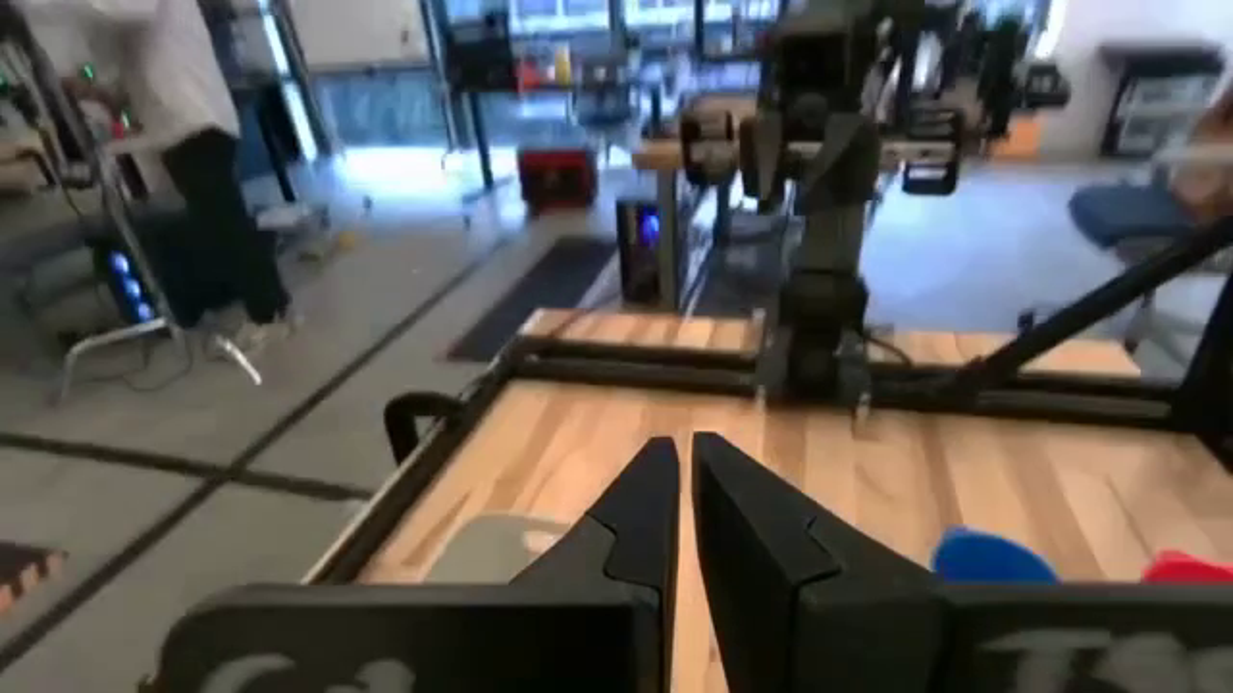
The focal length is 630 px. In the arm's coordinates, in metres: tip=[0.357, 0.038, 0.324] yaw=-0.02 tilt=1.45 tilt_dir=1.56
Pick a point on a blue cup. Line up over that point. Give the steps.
Blue cup: pixel (977, 557)
Spot straight below the gripper: below the image
Gap right in the image ≈ 0.231 m
Gap up in the image ≈ 0.248 m
Image right, in the arm's axes = (cos(yaw), sin(yaw)) = (cos(-0.02), sin(-0.02)) = (1.000, -0.020)
Image up, in the arm's axes = (-sin(yaw), cos(yaw)) = (0.020, 1.000)
Move = gap right * image right + gap up * image up = 0.231 * (1.000, -0.020) + 0.248 * (0.020, 1.000) = (0.236, 0.243) m
New position = tip + move = (0.357, 0.038) + (0.236, 0.243) = (0.593, 0.281) m
Length of the move = sqrt(0.236^2 + 0.243^2) = 0.339 m
Lined up to begin with (within 0.02 m)? 0.339 >= 0.02, so no
